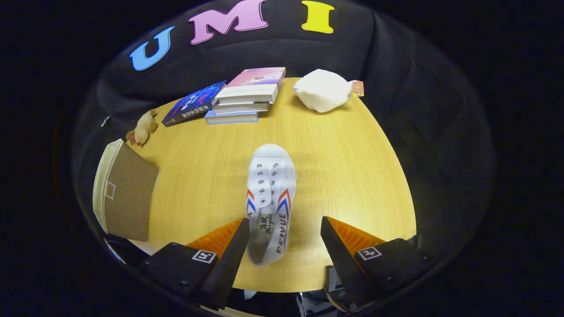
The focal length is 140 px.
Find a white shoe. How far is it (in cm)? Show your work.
Position in the image: (269, 198)
Edge pixels: (246, 203), (292, 206)
Apparent size = √((292 − 246)² + (206 − 203)²) = 46 px
Physical size ≈ 7.0 cm
Distance = focal length × physical size ÷ apparent size = 140 × 7.0 ÷ 46 = 21.3 cm
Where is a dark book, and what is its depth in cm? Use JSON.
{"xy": [191, 103], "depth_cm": 37.7}
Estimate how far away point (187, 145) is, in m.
0.359
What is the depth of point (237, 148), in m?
0.337
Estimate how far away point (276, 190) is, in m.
0.224
